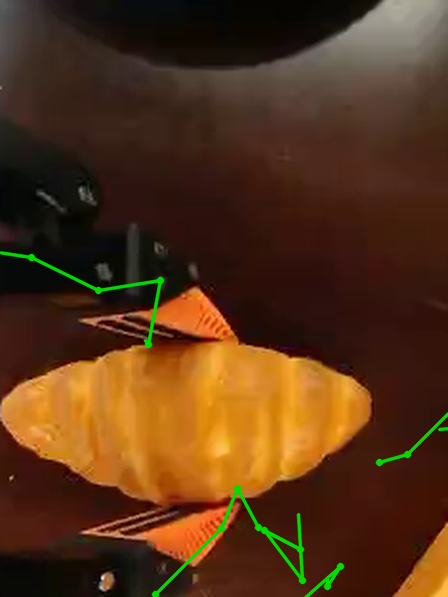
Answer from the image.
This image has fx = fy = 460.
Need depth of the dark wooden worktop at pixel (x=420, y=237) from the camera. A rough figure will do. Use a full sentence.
Seen from the camera, the dark wooden worktop at pixel (x=420, y=237) lies at a depth of 8 in.
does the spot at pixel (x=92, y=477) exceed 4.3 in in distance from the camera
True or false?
True
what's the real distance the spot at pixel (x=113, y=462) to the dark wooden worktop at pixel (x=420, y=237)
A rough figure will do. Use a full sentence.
A straight line from the spot at pixel (x=113, y=462) to the dark wooden worktop at pixel (x=420, y=237) would be 6 in long.
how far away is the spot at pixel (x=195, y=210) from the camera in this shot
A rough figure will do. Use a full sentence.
In camera coordinates, the spot at pixel (x=195, y=210) has a depth of 9 in.
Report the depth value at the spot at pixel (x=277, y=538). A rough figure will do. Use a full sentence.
The distance between the lens and the spot at pixel (x=277, y=538) is 7 in.
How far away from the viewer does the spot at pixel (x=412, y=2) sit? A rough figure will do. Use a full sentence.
The estimated depth of the spot at pixel (x=412, y=2) from the camera is 9 in.
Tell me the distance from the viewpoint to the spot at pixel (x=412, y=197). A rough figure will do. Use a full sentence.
The spot at pixel (x=412, y=197) lies at roughly 8 in from the camera.
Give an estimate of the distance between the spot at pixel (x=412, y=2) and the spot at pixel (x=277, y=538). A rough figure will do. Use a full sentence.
The spot at pixel (x=277, y=538) lies at a distance from the spot at pixel (x=412, y=2) of about 10 in.
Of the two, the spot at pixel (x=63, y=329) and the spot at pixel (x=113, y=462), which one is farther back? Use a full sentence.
When the spot at pixel (x=63, y=329) and the spot at pixel (x=113, y=462) are compared by camera distance, the farther is the spot at pixel (x=63, y=329).
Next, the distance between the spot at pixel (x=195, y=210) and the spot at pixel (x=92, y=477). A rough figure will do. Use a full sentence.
The direct distance between the spot at pixel (x=195, y=210) and the spot at pixel (x=92, y=477) works out to 5 in.
